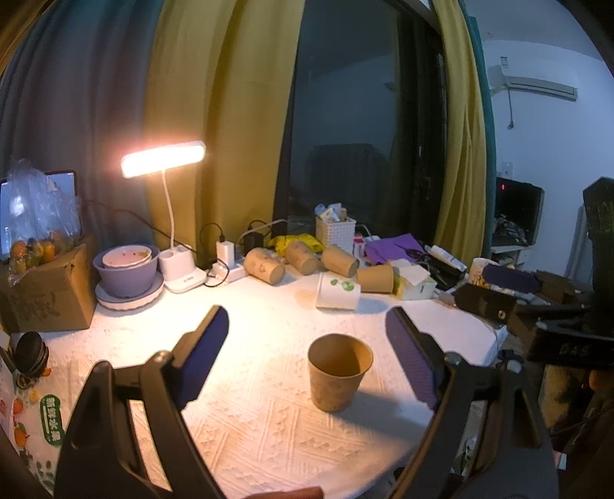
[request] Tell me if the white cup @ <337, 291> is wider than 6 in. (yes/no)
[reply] No.
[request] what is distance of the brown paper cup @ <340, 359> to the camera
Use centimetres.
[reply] Approx. 26.9 cm.
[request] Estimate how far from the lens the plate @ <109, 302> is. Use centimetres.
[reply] Approx. 33.5 cm.
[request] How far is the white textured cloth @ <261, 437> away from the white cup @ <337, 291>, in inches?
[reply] Approx. 11.5 in.
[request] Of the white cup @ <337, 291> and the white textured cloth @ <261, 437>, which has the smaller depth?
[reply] The white textured cloth.
